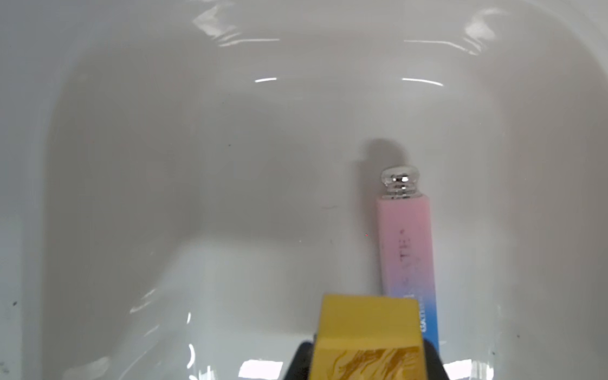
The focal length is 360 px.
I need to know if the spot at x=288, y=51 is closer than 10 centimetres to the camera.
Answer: nope
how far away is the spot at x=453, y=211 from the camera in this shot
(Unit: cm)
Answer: 15.1 centimetres
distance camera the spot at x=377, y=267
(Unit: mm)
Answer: 158 millimetres
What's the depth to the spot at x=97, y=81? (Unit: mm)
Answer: 104 millimetres
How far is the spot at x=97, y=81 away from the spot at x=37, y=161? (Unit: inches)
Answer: 0.9 inches
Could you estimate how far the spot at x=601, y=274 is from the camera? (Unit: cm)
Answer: 9.9 centimetres
